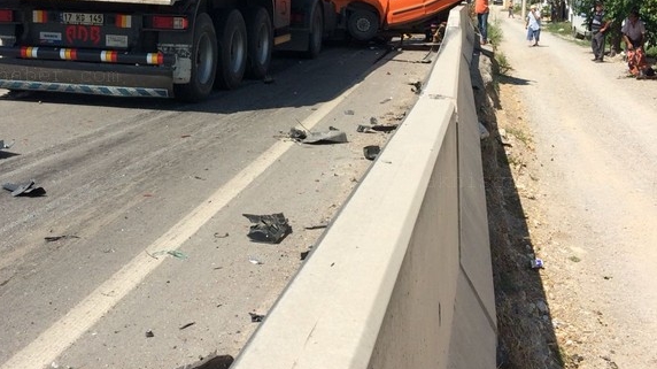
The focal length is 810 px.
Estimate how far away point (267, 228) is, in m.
5.707
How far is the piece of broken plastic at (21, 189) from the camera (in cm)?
628.9
